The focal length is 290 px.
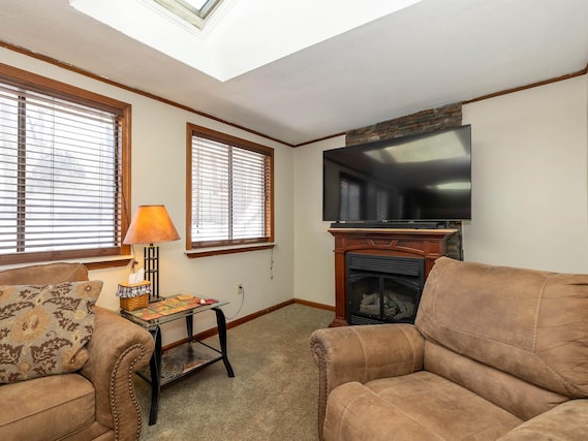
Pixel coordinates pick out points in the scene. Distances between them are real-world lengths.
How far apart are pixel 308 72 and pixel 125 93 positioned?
1.50 m

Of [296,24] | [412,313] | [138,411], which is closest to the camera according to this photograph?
[138,411]

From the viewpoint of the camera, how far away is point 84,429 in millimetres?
1246

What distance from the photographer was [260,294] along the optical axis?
3605 mm

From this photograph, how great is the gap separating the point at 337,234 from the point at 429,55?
178 cm

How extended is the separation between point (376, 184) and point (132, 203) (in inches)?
89.3

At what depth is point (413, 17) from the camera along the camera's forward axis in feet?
5.37

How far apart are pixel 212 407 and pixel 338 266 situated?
1799 mm

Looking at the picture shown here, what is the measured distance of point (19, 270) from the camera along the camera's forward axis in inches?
64.5

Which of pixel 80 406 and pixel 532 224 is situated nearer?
pixel 80 406

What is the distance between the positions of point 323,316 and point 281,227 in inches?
50.2

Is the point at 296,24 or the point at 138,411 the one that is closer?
the point at 138,411

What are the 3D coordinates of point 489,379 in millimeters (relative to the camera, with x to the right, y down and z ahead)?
(819, 670, 1250)

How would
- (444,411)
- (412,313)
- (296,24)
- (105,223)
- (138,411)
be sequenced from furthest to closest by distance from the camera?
(412,313), (105,223), (296,24), (138,411), (444,411)

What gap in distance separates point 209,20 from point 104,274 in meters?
2.05

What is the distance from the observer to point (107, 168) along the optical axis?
2268mm

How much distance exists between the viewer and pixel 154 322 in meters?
1.77

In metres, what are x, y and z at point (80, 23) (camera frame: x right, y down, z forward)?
(-1.22, -1.13, 1.60)

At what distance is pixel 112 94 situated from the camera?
2.24 m

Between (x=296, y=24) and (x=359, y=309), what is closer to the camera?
(x=296, y=24)

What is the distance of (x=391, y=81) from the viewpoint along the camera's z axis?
7.80 ft

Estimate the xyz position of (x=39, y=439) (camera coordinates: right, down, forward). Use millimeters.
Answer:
(-1011, 870, 1108)

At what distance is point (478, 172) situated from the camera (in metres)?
2.79
